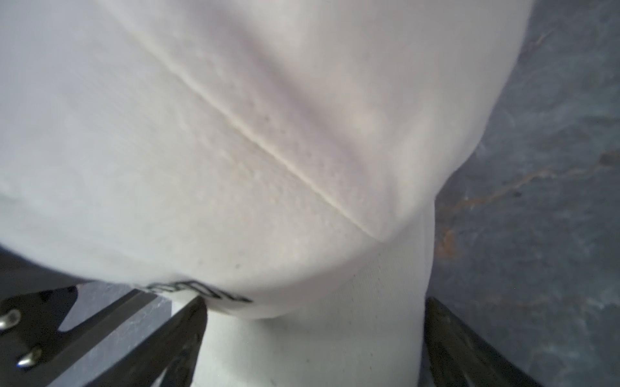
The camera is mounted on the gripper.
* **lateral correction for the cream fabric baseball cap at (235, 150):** left
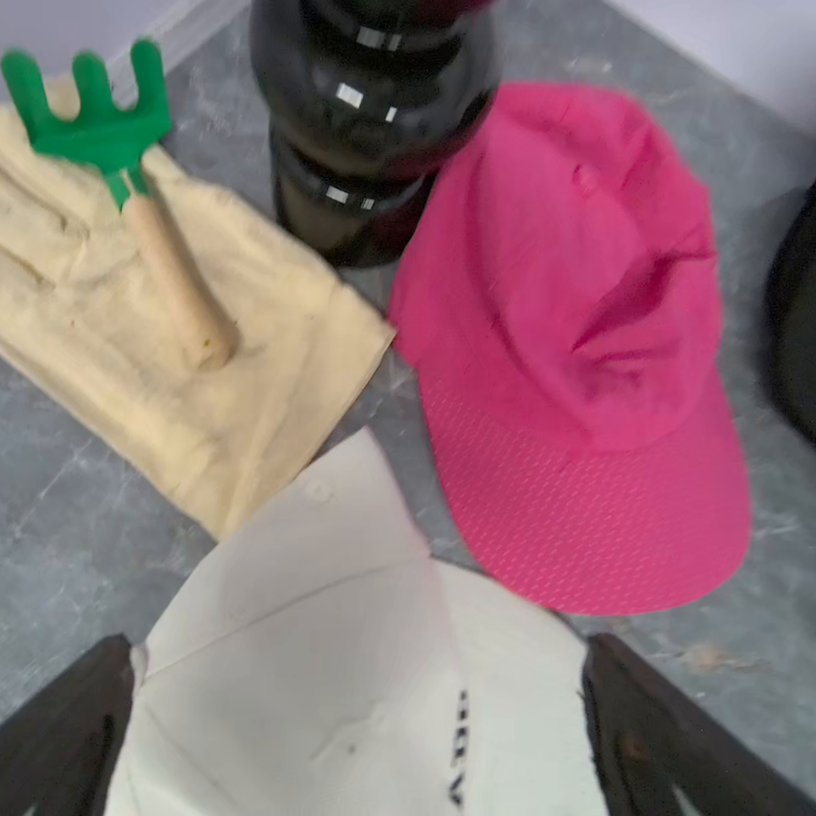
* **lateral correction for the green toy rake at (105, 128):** left
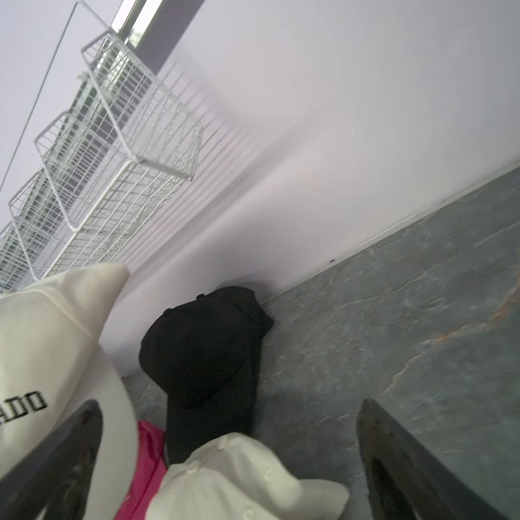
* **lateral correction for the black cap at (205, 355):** left
